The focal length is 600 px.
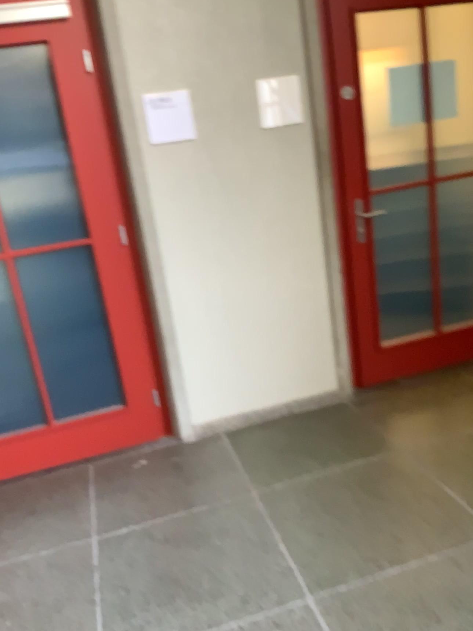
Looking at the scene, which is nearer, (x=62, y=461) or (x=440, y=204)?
(x=62, y=461)

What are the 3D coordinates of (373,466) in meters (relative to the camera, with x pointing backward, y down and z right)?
(-2.67, 0.68, 0.62)

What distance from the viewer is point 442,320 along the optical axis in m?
3.51

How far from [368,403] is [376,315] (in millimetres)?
495

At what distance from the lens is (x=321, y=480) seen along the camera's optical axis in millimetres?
2622

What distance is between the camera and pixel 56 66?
2.66 metres

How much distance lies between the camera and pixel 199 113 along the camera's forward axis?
2793 mm

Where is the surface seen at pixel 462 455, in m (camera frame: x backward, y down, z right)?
(-2.64, 0.63, 1.00)

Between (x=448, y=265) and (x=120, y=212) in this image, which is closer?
(x=120, y=212)

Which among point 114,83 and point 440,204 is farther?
point 440,204

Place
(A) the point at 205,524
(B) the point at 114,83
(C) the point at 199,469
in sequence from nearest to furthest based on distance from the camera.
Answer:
(A) the point at 205,524 → (B) the point at 114,83 → (C) the point at 199,469

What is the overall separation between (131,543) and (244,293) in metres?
1.31

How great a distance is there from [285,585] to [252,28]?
2.36 metres

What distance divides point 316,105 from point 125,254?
1178 mm

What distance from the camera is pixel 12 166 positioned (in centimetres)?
271

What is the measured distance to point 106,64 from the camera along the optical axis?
106 inches

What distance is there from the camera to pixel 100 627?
1.98 meters

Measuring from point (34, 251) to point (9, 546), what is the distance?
4.25 ft

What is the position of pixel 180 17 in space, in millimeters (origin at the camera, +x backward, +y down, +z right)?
(-2673, -1318, -246)

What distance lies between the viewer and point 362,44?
2971mm

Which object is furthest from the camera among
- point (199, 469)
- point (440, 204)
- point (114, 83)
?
point (440, 204)

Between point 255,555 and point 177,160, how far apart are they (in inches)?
69.2

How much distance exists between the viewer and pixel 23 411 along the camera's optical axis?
2952 mm
